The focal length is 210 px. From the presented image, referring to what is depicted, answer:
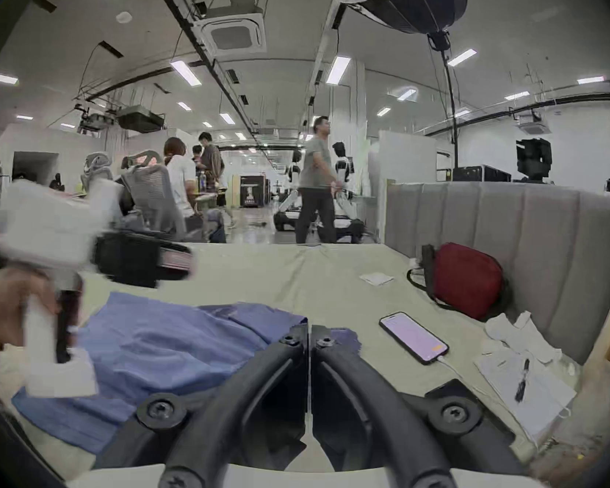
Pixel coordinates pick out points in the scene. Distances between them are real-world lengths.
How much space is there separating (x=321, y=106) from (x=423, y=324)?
7165 millimetres

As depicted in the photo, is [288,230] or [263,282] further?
[288,230]

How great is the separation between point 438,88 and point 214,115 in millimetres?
8006

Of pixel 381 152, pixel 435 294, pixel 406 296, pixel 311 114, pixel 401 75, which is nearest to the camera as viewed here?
pixel 435 294

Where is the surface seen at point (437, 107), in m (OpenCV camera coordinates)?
(4.784, -4.913, 5.439)

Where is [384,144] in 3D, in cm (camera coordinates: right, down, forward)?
(119.8, -150.9, 278.2)

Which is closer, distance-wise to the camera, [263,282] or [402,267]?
[263,282]

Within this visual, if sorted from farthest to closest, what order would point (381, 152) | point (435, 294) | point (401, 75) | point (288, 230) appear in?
point (401, 75) → point (288, 230) → point (381, 152) → point (435, 294)

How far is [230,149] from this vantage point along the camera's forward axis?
7.000m

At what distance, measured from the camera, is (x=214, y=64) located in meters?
3.243

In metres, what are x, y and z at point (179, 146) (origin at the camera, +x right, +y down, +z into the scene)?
(-1.069, -0.805, 1.442)

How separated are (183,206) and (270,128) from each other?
7.135 meters

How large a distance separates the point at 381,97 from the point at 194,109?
6.574m

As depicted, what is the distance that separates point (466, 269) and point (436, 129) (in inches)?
327.98

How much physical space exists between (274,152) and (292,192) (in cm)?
418.7

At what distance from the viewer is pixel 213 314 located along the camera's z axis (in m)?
0.423

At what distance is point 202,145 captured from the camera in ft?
8.276

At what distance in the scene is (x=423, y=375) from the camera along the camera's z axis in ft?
0.906

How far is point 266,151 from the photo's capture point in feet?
23.157

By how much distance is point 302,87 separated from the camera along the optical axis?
18.304 ft

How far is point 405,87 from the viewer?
5128 millimetres

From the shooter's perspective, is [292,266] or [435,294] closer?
[435,294]

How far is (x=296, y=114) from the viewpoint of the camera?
696.5 centimetres
